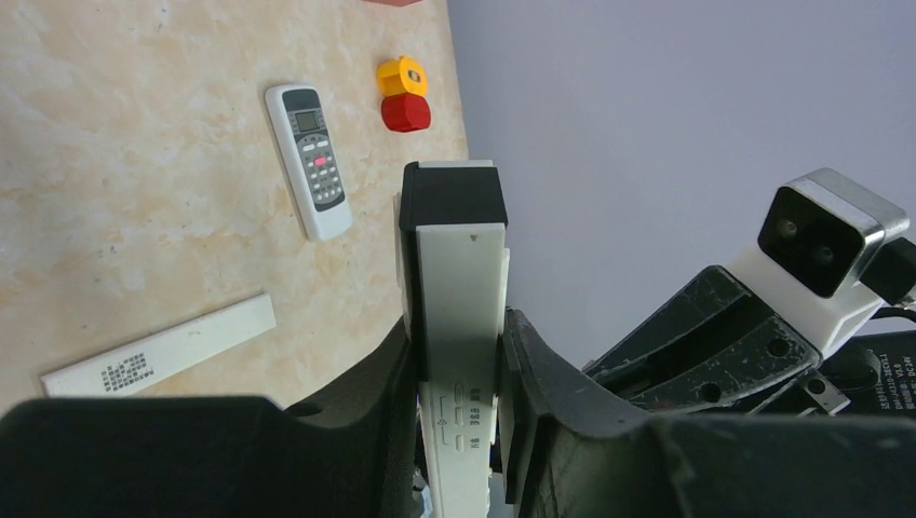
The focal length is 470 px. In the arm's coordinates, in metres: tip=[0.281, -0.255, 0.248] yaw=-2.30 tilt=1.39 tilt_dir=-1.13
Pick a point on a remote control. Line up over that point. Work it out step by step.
Remote control: at (294, 105)
Going straight down, the gripper lands at: (63, 342)
Error right in the picture: about 0.113 m
Error up in the picture: about 0.203 m
Picture right, in the arm's axes = (cos(yaw), sin(yaw)) = (cos(-2.30), sin(-2.30)) = (-0.666, -0.746)
Picture up, in the arm's axes = (-sin(yaw), cos(yaw)) = (0.746, -0.666)
Move = error right * picture right + error up * picture up = 0.113 * (-0.666, -0.746) + 0.203 * (0.746, -0.666) = (0.076, -0.219) m
Goal = tip + move = (0.281, -0.255) + (0.076, -0.219) = (0.357, -0.474) m
Distance to move = sqrt(0.076^2 + (-0.219)^2) = 0.232 m
Lined up to begin with (within 0.02 m)? 0.232 >= 0.02, so no
